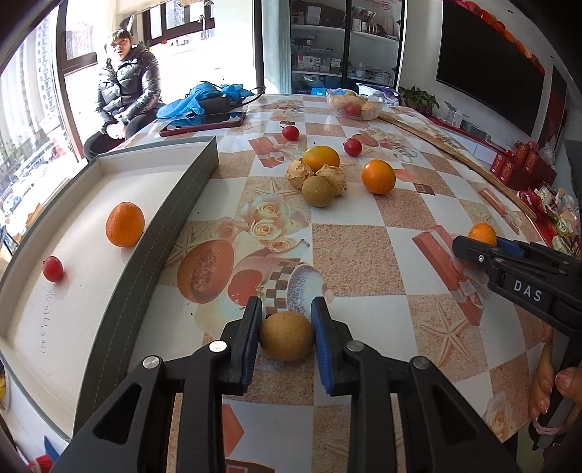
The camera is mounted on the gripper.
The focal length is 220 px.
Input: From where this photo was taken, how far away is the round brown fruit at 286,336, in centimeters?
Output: 9.6 centimeters.
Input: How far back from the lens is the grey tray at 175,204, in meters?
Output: 0.150 meters.
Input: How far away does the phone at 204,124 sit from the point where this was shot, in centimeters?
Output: 33.0 centimeters.
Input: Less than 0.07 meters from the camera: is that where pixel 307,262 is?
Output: No.
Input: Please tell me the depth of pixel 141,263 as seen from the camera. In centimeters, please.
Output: 11.4 centimeters.
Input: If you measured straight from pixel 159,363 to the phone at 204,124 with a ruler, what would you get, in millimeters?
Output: 384 millimeters.
